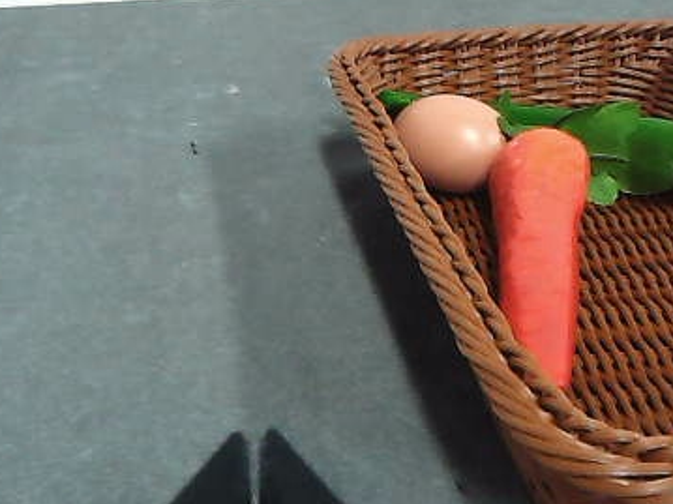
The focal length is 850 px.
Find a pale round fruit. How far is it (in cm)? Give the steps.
Pixel: (450, 141)
Opposite edges: (434, 97), (479, 187)
Apparent size = sqrt((479 - 434)^2 + (187 - 97)^2) = 101 px
True size: about 4.6 cm
Depth = focal length * true size / apparent size = 850 * 4.6 / 101 = 38.7 cm
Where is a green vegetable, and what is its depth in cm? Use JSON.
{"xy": [662, 148], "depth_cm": 37.1}
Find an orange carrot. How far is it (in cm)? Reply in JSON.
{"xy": [542, 238], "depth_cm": 30.9}
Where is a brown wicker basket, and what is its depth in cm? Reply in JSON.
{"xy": [617, 454], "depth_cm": 19.3}
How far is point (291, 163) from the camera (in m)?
0.459
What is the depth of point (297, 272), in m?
0.372
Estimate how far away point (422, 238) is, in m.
0.275
